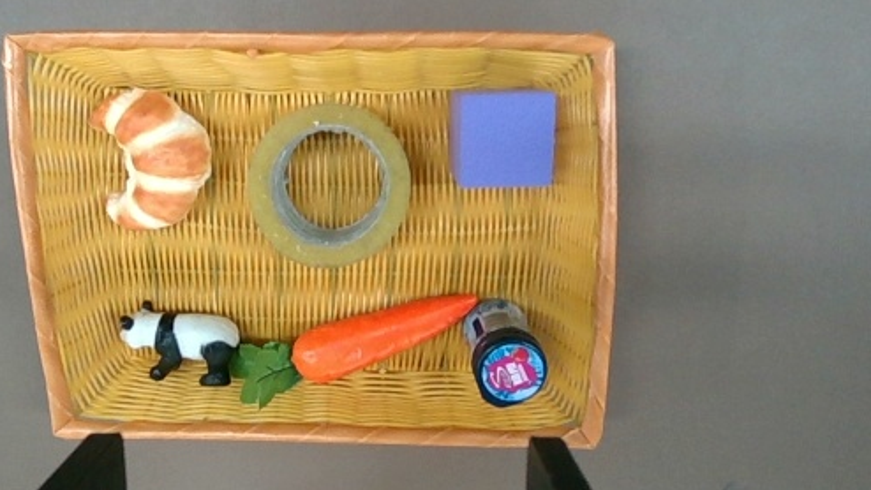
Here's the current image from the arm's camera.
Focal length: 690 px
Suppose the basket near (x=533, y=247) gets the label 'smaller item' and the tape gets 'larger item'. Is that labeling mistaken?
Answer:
yes
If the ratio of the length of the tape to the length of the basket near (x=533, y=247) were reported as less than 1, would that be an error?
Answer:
no
